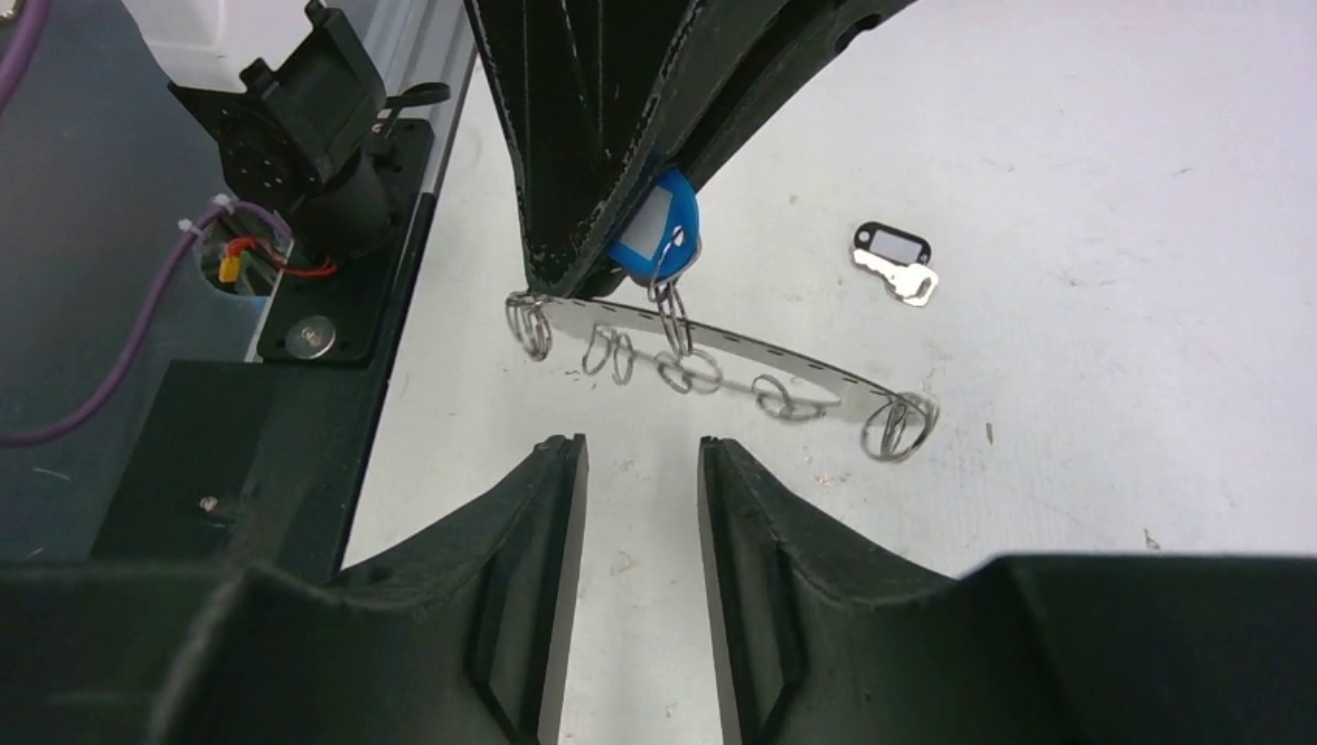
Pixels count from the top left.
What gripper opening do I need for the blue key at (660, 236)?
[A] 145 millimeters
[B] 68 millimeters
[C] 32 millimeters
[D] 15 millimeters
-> [D] 15 millimeters
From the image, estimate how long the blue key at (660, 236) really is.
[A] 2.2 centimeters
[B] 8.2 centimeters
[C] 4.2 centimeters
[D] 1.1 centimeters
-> [A] 2.2 centimeters
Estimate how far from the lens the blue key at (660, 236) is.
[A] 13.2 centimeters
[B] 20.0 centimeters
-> [A] 13.2 centimeters
